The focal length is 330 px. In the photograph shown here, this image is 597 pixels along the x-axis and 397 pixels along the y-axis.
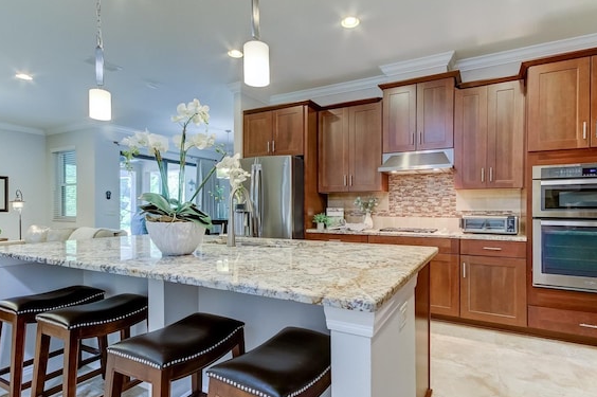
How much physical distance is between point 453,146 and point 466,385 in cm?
215

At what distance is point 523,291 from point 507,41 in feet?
7.45

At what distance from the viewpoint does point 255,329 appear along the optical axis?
1.67 metres

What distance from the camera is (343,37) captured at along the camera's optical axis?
304cm

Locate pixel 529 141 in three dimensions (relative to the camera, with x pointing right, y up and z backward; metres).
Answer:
(1.98, 0.49, -2.77)

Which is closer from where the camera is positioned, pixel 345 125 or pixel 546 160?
pixel 546 160

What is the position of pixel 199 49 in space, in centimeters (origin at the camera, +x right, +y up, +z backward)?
(-96, 145, -332)

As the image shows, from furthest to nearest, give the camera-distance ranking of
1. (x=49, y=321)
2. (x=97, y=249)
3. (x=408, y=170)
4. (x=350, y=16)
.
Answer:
(x=408, y=170), (x=350, y=16), (x=97, y=249), (x=49, y=321)

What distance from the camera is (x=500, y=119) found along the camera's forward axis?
3109mm

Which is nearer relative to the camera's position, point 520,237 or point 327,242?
point 327,242

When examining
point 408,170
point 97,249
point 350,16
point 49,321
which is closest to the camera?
point 49,321

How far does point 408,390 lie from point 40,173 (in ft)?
26.0

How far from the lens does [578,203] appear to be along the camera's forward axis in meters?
2.58

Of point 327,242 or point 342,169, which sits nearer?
point 327,242

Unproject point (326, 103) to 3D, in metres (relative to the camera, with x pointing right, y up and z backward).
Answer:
(0.38, 1.25, -4.40)

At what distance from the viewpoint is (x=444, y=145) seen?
10.8 feet

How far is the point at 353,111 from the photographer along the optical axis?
12.8 feet

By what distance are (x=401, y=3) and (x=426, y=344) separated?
2378 millimetres

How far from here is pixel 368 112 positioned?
3.80 metres

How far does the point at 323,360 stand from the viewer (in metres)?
1.10

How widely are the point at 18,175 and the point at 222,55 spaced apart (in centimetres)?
554

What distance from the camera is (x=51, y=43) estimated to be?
3.28 m

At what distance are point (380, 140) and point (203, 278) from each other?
300cm
